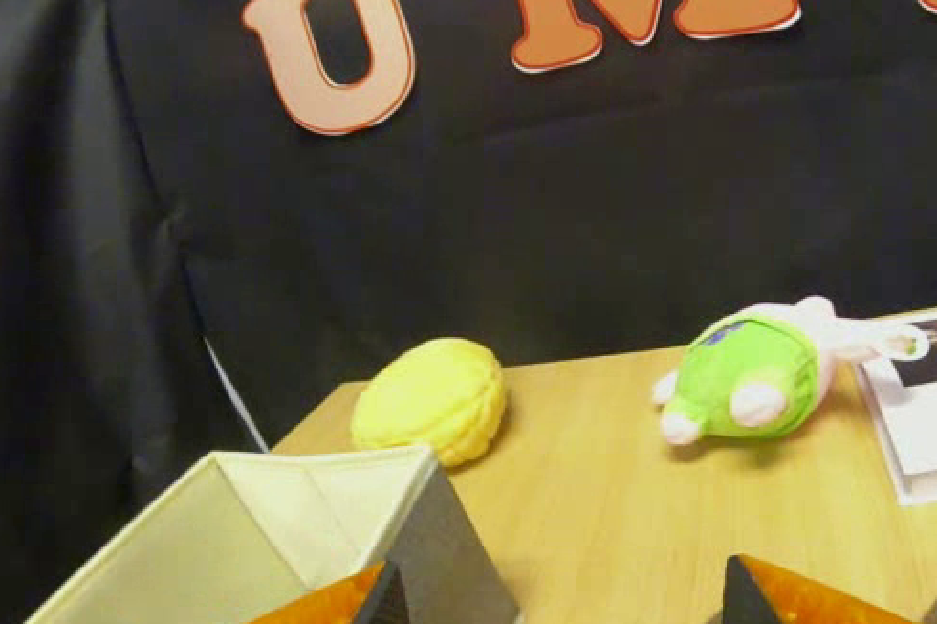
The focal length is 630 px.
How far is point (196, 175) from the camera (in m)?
0.953
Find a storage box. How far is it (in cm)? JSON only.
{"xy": [261, 527], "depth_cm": 40.8}
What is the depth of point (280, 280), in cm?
100.0
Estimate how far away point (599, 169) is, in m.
0.781
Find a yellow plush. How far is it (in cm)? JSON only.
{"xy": [431, 402], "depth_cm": 58.0}
